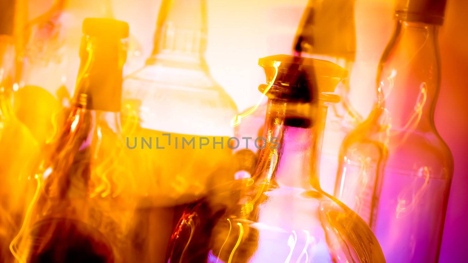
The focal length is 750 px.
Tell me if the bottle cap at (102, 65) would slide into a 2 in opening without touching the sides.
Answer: Yes
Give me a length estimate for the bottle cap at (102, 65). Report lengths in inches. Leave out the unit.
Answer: 2.3
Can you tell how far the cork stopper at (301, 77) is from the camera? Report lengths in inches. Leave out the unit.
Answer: 16.8
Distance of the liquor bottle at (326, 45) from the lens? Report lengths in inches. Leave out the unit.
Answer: 19.2
